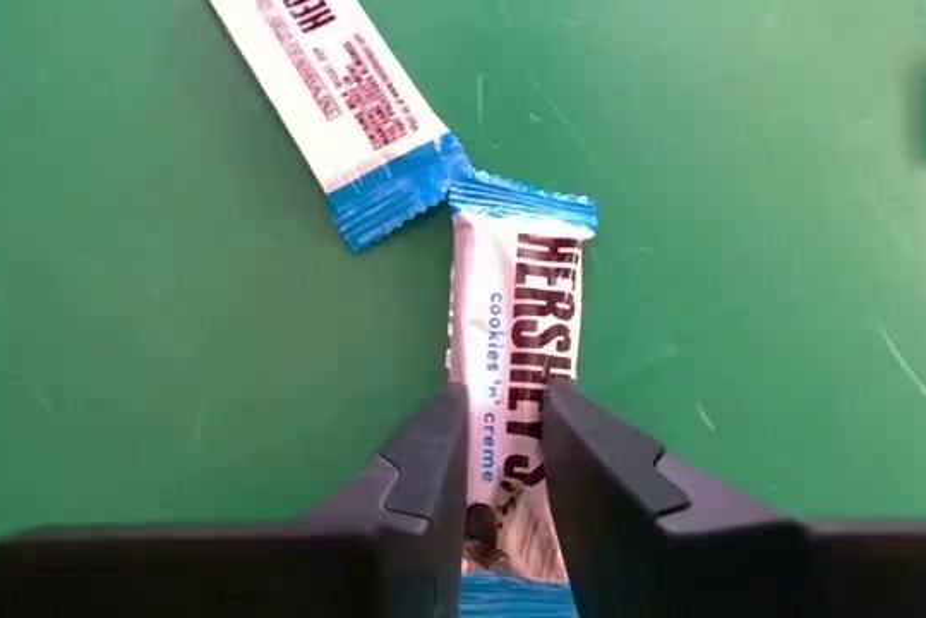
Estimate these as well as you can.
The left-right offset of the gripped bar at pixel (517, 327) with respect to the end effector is 0.001 meters to the right.
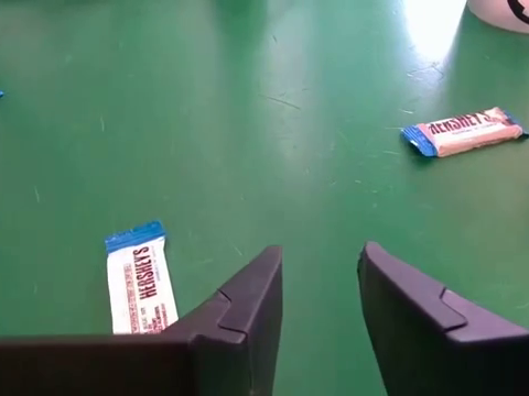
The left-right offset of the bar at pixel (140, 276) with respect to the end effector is 0.090 meters to the left.
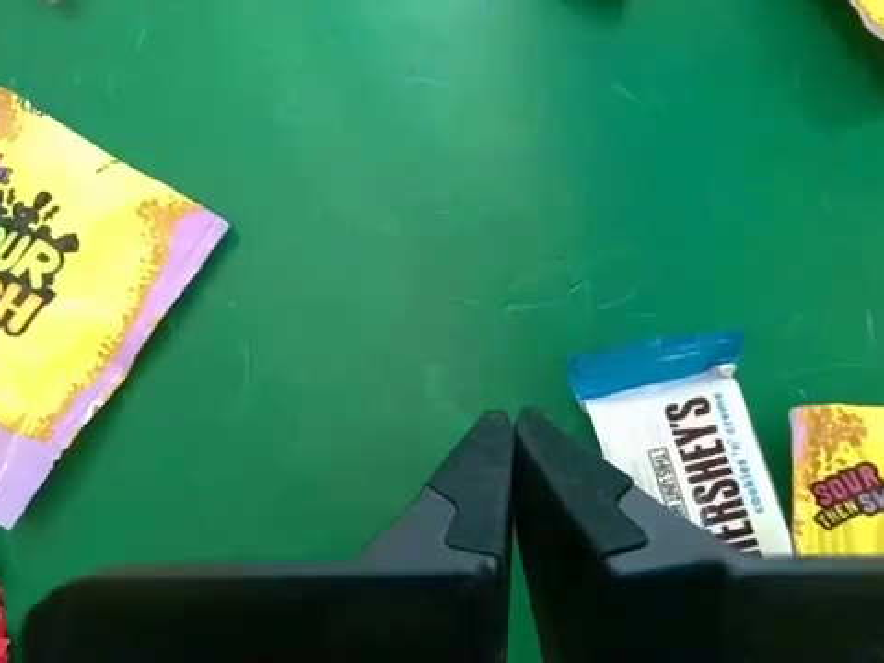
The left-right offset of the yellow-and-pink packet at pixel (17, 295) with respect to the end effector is 0.119 meters to the left.
